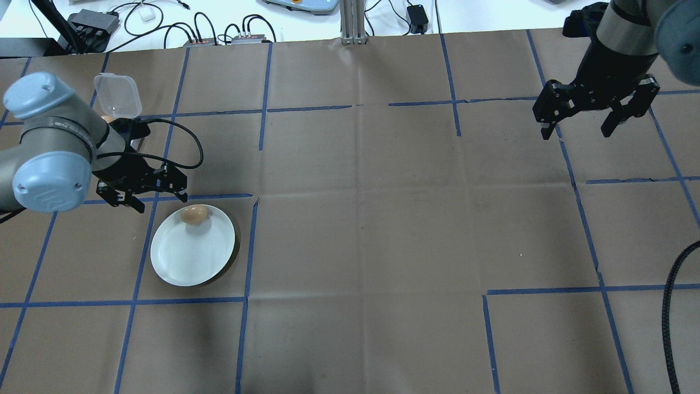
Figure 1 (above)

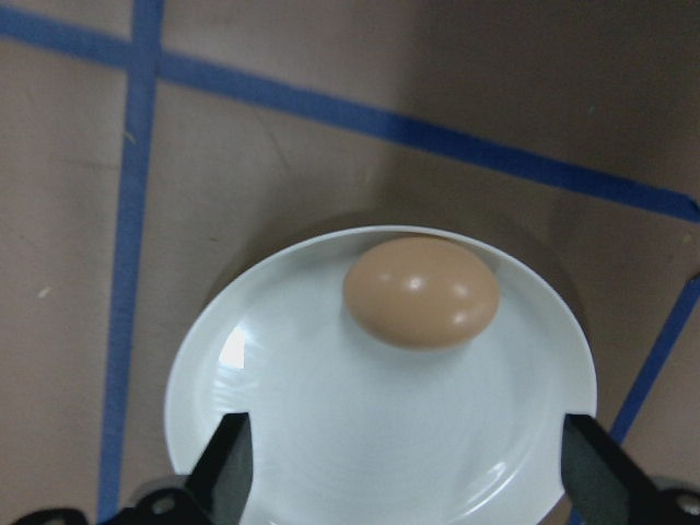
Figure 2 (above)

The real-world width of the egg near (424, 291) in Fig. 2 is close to 6 cm.
